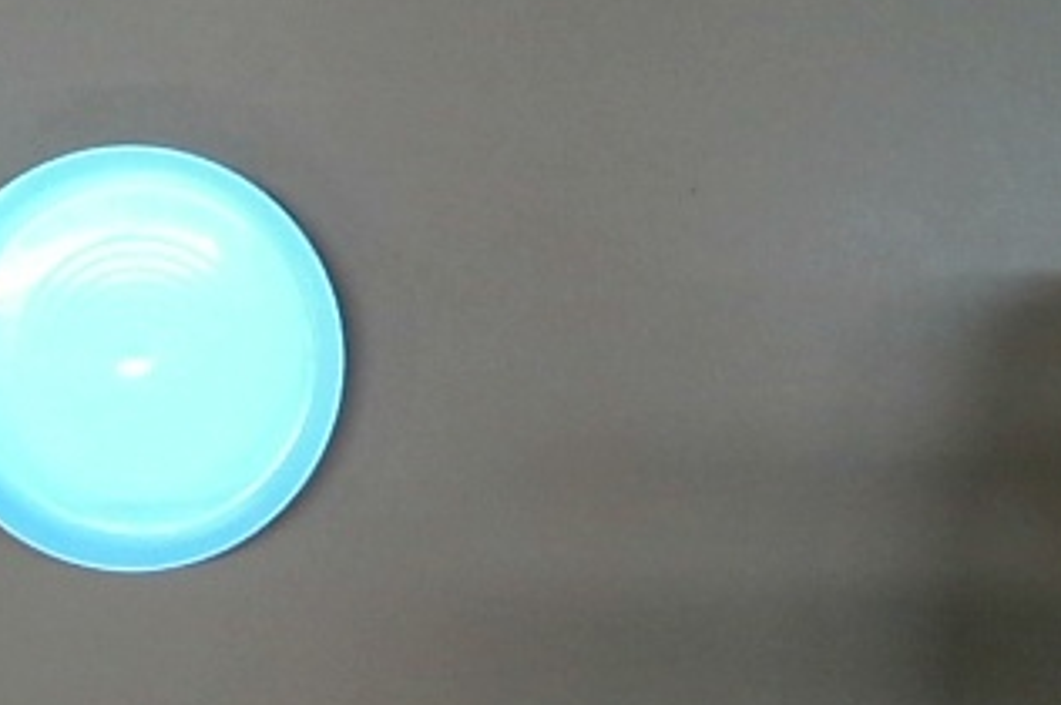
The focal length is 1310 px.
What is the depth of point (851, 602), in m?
0.587
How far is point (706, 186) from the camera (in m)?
0.580
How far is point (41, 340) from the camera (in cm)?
57.8
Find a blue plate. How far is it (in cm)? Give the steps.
Location: (132, 334)
Endpoints: (132, 149), (132, 569)
Size in pixels = 569 − 149 = 420 px
Real size ≈ 18.5 cm
Depth = focal length × real size ÷ size in pixels = 1310 × 18.5 ÷ 420 = 57.7 cm
